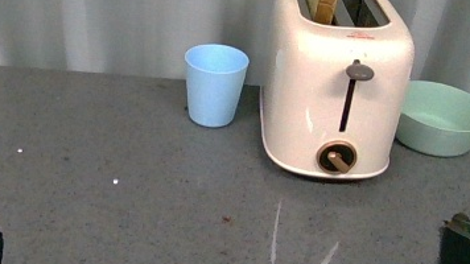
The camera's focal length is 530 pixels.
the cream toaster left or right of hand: Right.
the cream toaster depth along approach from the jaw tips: 36.6 cm.
